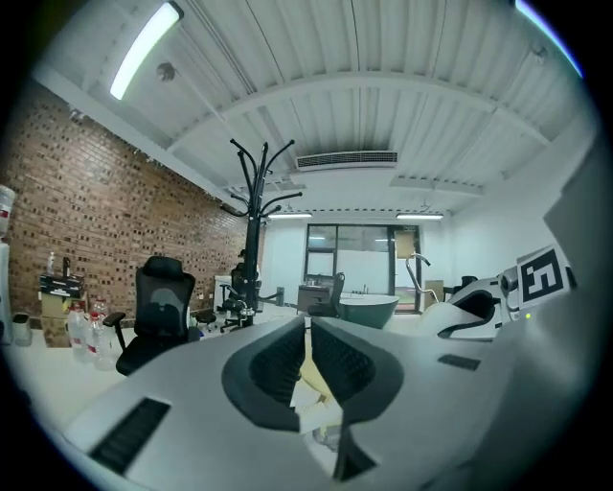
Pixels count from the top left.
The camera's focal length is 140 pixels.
Along the camera's viewing axis, the surface at (323, 239) is 23 feet out.
From the lens, the surface at (222, 282) is about 14 feet away.
The estimated depth of the surface at (330, 272) from the camera is 21 feet.
In this photo, of the surface at (324, 296) and the surface at (369, 306), the one closer to the camera is the surface at (369, 306).
The surface at (270, 303) has a depth from the camera of 21 feet.
The surface at (324, 235) lies at roughly 23 feet from the camera.
